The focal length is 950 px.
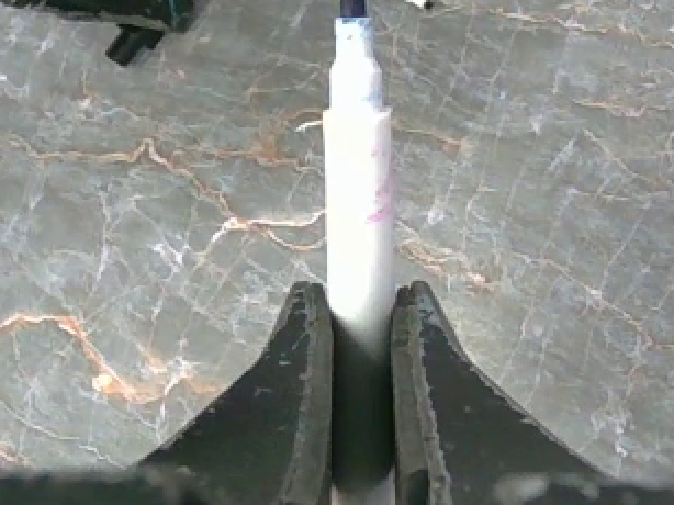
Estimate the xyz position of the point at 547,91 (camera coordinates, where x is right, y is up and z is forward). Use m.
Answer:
(0.066, 0.050, 0.291)

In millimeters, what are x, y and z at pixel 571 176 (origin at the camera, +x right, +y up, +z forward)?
(71, 23, 280)

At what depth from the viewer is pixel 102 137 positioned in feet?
1.122

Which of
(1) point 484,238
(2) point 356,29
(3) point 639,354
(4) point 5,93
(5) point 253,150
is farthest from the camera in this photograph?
(4) point 5,93

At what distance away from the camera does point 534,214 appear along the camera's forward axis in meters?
0.280

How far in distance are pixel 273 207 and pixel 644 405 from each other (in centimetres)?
13.0

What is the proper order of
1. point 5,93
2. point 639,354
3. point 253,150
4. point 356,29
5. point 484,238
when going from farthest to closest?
point 5,93 > point 253,150 > point 484,238 > point 639,354 > point 356,29

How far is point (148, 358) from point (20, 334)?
51 millimetres

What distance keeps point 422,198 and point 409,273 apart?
24mm

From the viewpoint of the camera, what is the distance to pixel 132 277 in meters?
0.320

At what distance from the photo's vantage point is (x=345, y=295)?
126mm

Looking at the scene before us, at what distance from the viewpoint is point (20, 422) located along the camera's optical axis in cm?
31.7

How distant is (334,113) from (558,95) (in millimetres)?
183

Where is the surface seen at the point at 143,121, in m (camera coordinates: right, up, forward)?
(-0.068, 0.047, 0.339)

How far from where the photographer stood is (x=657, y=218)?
10.55 inches

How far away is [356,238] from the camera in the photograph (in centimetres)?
12.5

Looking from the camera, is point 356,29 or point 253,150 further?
point 253,150

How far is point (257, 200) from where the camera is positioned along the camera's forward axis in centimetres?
31.3

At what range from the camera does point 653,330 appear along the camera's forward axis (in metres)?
0.259

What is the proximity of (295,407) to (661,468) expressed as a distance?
183 millimetres

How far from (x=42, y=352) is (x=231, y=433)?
0.251 metres

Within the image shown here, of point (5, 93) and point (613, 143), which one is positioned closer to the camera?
point (613, 143)

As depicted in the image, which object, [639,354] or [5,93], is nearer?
[639,354]
